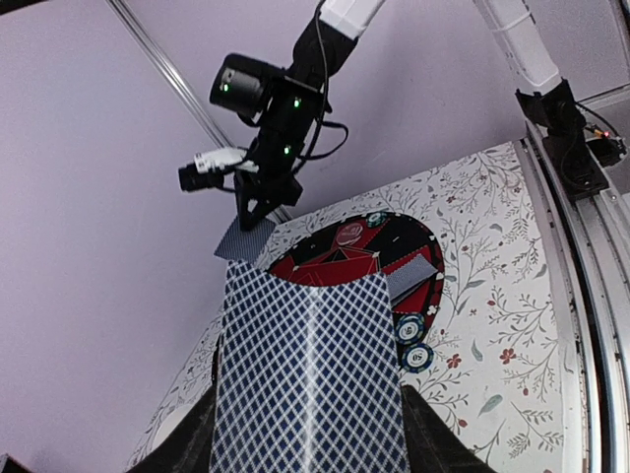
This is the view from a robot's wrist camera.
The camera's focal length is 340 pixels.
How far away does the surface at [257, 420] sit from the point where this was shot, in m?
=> It's about 0.080m away.
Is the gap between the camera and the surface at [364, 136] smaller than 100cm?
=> yes
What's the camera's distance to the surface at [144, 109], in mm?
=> Roughly 747mm.
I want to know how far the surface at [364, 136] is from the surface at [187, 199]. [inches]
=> I'd say 18.4in.
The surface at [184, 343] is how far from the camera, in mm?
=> The surface at [184, 343] sits about 699mm away.
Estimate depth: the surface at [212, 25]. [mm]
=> Estimated at 710mm.
